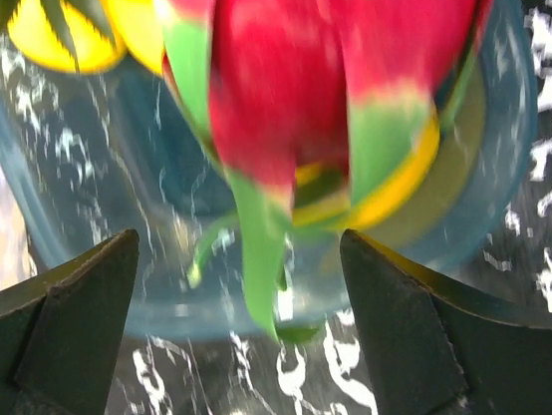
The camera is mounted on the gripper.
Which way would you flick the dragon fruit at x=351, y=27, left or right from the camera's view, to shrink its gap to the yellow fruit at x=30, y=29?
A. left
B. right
A

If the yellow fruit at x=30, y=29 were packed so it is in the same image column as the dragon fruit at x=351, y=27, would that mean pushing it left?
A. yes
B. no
B

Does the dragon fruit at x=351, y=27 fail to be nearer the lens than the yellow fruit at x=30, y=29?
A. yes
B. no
B

